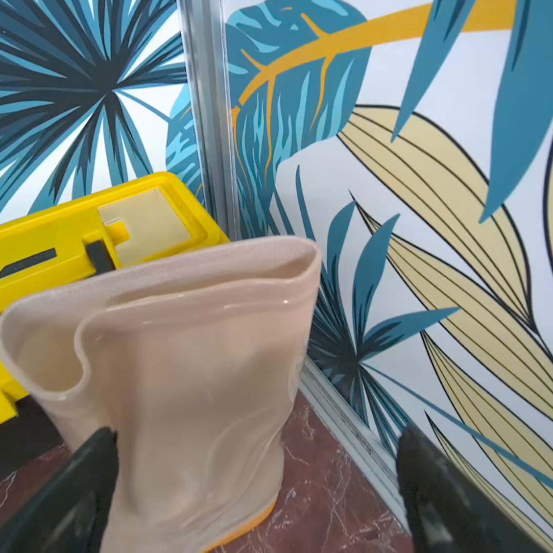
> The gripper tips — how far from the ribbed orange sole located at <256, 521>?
roughly 10.7 in
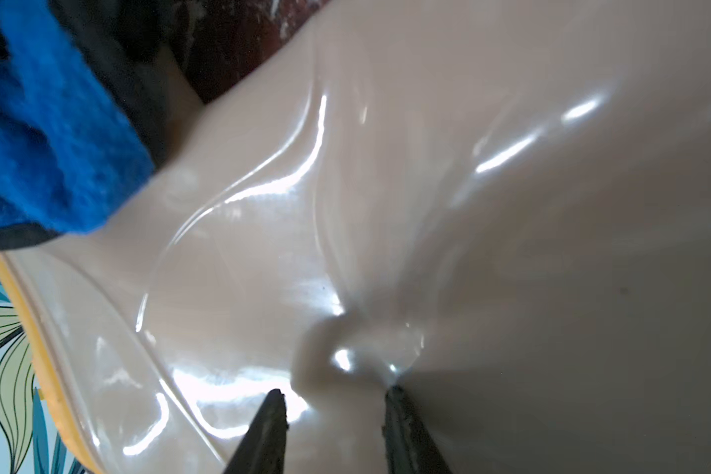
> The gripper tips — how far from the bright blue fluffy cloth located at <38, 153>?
roughly 4.0 in
